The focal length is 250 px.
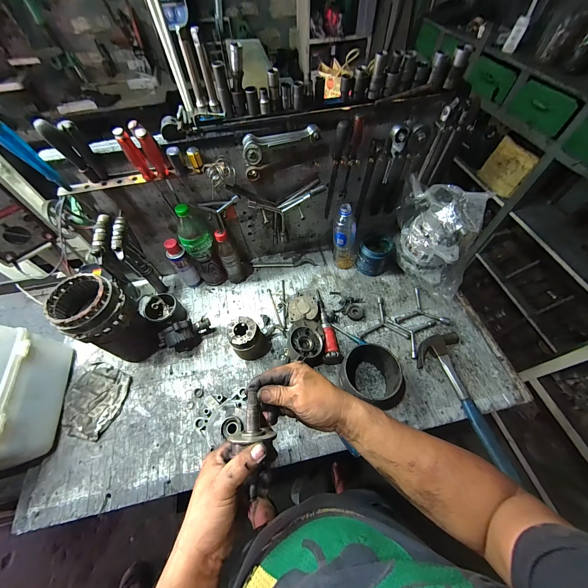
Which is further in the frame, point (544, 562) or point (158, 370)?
point (158, 370)

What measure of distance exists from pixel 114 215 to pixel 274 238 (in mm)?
393

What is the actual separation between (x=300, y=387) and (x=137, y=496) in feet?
1.52

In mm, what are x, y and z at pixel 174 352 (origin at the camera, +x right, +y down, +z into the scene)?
(-321, 157, 683)

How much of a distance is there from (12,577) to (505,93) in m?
2.91

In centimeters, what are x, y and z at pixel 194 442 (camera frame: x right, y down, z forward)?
(-22.3, 33.3, 57.2)

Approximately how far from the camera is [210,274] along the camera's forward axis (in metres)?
0.75

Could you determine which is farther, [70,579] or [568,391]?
[70,579]

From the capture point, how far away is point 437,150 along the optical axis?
0.62 m

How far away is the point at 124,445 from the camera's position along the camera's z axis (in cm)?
57.4

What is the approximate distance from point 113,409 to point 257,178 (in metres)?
0.64

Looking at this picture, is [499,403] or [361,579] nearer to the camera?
[361,579]

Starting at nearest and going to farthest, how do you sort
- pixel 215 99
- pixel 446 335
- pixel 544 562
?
1. pixel 544 562
2. pixel 215 99
3. pixel 446 335

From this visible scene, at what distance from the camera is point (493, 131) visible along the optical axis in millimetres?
1363

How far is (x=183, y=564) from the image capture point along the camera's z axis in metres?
0.26

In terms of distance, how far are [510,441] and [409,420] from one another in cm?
107.4

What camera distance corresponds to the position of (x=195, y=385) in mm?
636

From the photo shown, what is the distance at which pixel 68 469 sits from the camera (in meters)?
0.55

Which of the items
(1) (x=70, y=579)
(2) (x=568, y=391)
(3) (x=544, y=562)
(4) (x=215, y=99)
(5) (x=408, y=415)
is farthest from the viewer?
(1) (x=70, y=579)

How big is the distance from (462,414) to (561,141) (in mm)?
1086

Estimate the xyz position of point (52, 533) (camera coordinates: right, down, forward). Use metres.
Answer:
(-1.060, 1.051, 1.120)

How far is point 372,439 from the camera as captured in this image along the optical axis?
0.35m

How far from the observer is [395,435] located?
0.34 meters
